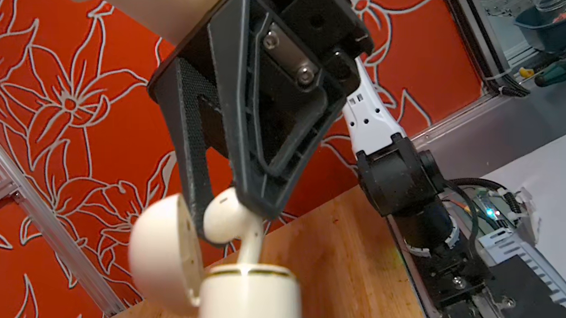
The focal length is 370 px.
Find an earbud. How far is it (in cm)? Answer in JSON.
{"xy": [231, 221], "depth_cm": 11.4}
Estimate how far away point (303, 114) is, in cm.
15.7
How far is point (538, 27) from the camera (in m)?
0.706
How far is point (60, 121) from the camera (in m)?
0.870
